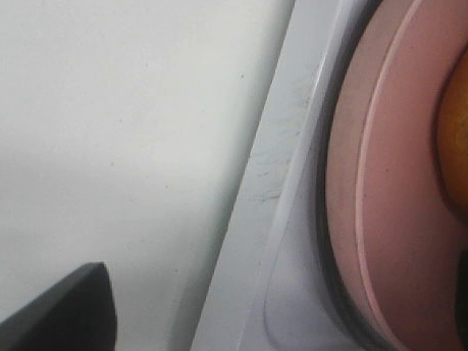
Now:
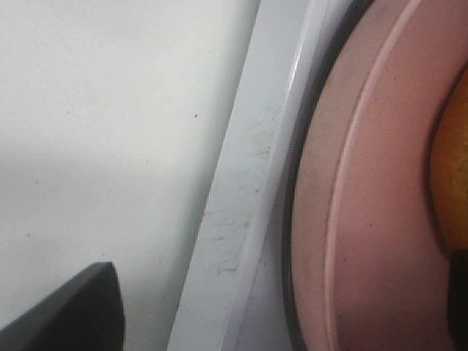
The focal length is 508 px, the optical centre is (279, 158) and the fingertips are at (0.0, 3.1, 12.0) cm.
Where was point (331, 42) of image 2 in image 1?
[363, 11]
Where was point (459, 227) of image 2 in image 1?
[460, 175]
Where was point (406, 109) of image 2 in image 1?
[419, 74]
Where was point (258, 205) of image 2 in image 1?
[298, 145]
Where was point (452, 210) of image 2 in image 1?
[454, 160]
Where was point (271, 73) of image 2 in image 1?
[312, 37]
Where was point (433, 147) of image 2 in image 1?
[441, 110]
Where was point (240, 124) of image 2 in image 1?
[283, 81]
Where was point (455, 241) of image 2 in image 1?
[456, 192]
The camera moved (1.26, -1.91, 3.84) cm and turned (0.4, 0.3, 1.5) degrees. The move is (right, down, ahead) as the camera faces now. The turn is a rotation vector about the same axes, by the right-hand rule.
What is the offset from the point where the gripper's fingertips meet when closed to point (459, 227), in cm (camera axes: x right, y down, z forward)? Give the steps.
Same point in image 1: (460, 175)
Lens distortion: small
Without the rotation = (460, 175) rotated by (-0.4, -0.3, -1.5) degrees = (457, 174)
Parallax in y = 174 − 227 = -53 px
Pixels from centre = 174 − 158 = 16 px
Depth = (focal length × move down − pixels from centre × move ahead) ÷ parallax = (508 × (-1.91) − 16 × 3.84) ÷ (-53) = (-970.28 − 61.44) ÷ (-53) = -1031.72 ÷ (-53) = 19.5 cm
Right of the camera = (x − centre x) × depth ÷ focal length = (459 − 279) × 19.5 ÷ 508 = 6.9 cm
Down from the camera = (y − centre y) × depth ÷ focal length = (227 − 158) × 19.5 ÷ 508 = 2.6 cm
Offset = (right, down, depth) − fingertips = (6.9, 2.6, 19.5) − (0.0, 3.1, 12.0) = (6.9, -0.5, 7.5) cm
Between the fingers? no
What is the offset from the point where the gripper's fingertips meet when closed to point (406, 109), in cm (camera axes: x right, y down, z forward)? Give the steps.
Same point in image 1: (419, 74)
Lens distortion: small
Without the rotation = (419, 74) rotated by (-0.4, -0.3, -1.5) degrees = (414, 74)
Parallax in y = 74 − 109 = -35 px
Pixels from centre = 74 − 158 = -84 px
Depth = (focal length × move down − pixels from centre × move ahead) ÷ parallax = (508 × (-1.91) − (-84) × 3.84) ÷ (-35) = (-970.28 − (-322.56)) ÷ (-35) = -647.72 ÷ (-35) = 18.5 cm
Right of the camera = (x − centre x) × depth ÷ focal length = (406 − 279) × 18.5 ÷ 508 = 4.6 cm
Down from the camera = (y − centre y) × depth ÷ focal length = (109 − 158) × 18.5 ÷ 508 = -1.8 cm
Offset = (right, down, depth) − fingertips = (4.6, -1.8, 18.5) − (0.0, 3.1, 12.0) = (4.6, -4.9, 6.5) cm
Between the fingers? no
